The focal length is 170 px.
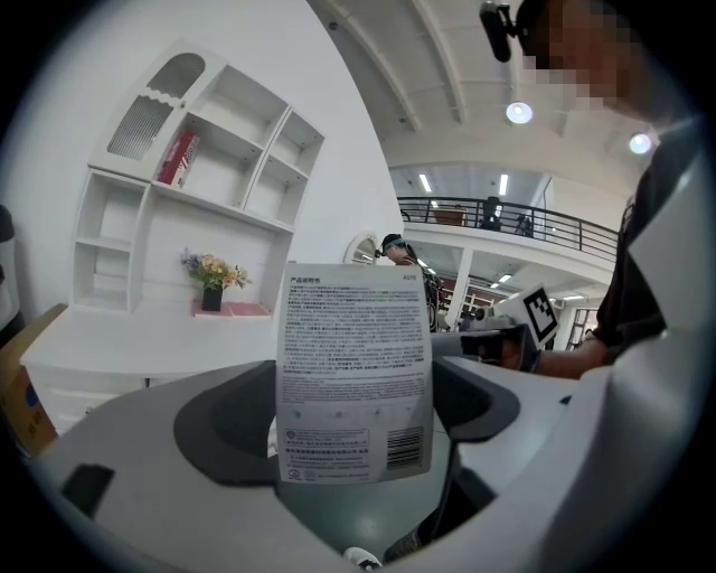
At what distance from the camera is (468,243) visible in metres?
3.49

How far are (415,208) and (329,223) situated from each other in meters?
4.13

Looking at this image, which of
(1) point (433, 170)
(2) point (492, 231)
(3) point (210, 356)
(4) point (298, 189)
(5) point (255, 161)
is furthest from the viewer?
(1) point (433, 170)

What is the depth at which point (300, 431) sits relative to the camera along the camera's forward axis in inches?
2.94

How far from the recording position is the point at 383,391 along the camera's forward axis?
0.277ft

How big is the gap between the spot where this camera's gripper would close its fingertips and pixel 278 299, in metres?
0.91

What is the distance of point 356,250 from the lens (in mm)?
1687

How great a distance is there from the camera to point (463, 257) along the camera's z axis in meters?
3.55

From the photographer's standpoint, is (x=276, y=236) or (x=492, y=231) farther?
(x=492, y=231)

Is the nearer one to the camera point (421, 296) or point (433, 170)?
point (421, 296)

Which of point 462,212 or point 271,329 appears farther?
point 462,212

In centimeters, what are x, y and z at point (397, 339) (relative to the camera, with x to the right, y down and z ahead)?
(2.4, 3.4, 9.5)

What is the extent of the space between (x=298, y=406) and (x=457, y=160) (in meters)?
5.59

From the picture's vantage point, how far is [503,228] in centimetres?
347.6

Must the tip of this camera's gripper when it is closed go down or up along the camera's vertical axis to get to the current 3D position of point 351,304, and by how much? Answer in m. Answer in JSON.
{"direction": "up", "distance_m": 0.040}

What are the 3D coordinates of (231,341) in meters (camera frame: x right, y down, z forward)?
(-0.492, 0.235, 0.549)

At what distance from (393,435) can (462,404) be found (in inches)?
1.73

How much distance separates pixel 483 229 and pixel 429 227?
134.7 cm

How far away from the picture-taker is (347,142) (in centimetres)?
128.2

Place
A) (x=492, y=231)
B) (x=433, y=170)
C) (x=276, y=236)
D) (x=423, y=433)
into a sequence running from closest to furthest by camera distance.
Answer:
(x=423, y=433), (x=276, y=236), (x=492, y=231), (x=433, y=170)

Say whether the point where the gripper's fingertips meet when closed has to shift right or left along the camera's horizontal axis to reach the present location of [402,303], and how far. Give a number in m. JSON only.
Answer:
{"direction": "right", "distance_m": 0.019}

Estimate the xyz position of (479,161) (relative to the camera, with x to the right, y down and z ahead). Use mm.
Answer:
(3227, -3183, 3299)

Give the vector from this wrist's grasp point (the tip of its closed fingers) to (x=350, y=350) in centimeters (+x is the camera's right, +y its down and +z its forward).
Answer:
(-1.2, -1.4, -1.8)

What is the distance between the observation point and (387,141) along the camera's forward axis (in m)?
4.75

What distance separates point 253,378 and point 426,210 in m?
5.16

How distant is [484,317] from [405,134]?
6.65m

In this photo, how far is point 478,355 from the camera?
13.6 cm
